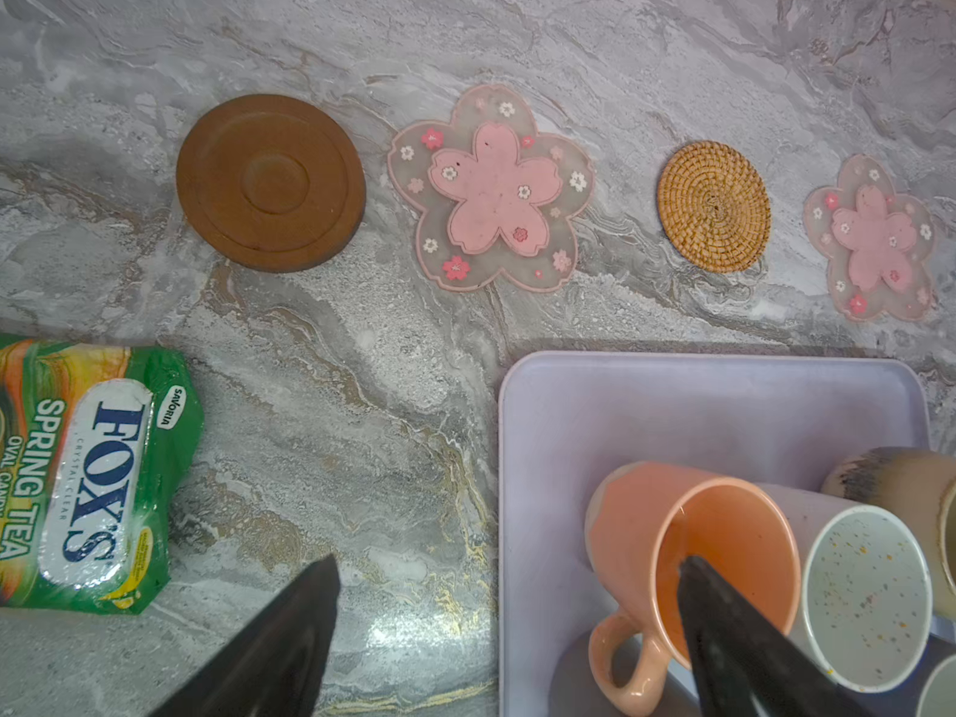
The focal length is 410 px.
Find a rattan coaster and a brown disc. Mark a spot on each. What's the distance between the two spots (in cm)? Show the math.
Rattan coaster: pixel (713, 197), depth: about 34.4 cm
Brown disc: pixel (272, 192), depth: about 26.3 cm
Gap in the image plane: about 32.6 cm
Depth gap = 34.4 - 26.3 = 8.1 cm
Total distance = sqrt(gap in the image plane^2 + depth gap^2) = sqrt(32.6^2 + 8.1^2) = 33.6 cm
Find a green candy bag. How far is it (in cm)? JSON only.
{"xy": [65, 430], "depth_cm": 20.9}
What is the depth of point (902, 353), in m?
0.38
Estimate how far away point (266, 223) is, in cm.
25.9
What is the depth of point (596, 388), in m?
0.30
